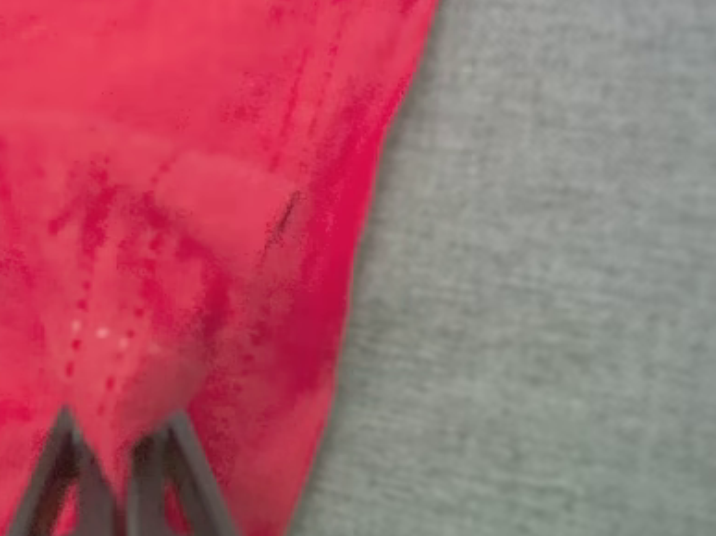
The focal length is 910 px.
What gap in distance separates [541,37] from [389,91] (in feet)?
0.077

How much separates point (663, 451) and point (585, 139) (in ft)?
0.144

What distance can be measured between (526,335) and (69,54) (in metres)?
0.082

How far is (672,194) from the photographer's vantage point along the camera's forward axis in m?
0.134

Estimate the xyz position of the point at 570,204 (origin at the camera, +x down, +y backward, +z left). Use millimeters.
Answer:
(-8, -133, -27)

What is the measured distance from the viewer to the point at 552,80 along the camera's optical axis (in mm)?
142

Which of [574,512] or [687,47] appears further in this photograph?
[687,47]

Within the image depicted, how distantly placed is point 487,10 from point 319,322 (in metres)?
0.057

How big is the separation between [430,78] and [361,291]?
3.5 centimetres

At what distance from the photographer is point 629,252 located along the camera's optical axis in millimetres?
130

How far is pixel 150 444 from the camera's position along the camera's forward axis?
91 mm

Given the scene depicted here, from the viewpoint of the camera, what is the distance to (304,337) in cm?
12.0

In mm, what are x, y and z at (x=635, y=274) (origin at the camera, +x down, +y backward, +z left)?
(1, -129, -34)

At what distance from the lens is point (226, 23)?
14.5 cm

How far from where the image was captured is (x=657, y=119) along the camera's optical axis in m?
0.139

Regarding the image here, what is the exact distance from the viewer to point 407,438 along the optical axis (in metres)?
0.119

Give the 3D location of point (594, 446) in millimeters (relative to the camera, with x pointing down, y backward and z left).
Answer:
(22, -119, -28)

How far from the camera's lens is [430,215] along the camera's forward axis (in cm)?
13.2
